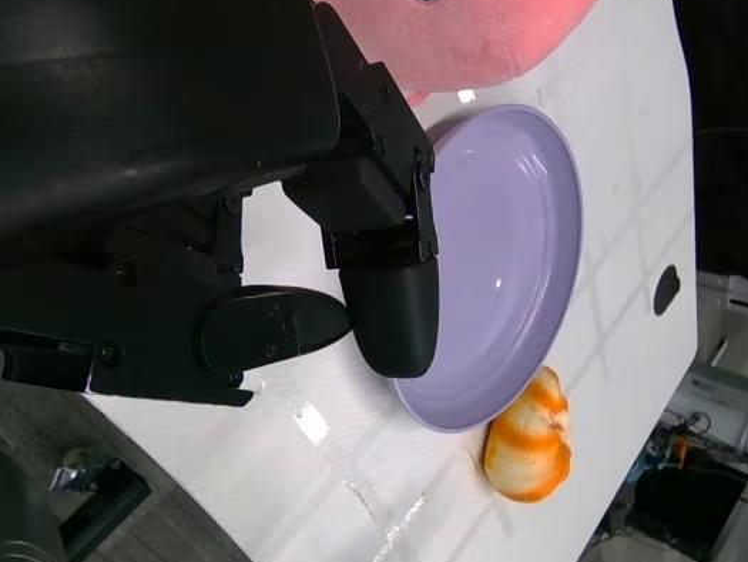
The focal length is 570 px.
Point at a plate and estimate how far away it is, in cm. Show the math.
Pixel: (507, 198)
Opposite edges: (466, 430), (525, 105)
Size in pixels = sqrt((525 - 466)^2 + (430 - 105)^2) = 330 px
True size ≈ 20.3 cm
Depth = focal length * true size / size in pixels = 570 * 20.3 / 330 = 35.1 cm
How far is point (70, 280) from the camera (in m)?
0.082
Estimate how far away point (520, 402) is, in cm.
42.9
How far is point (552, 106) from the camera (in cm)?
39.3
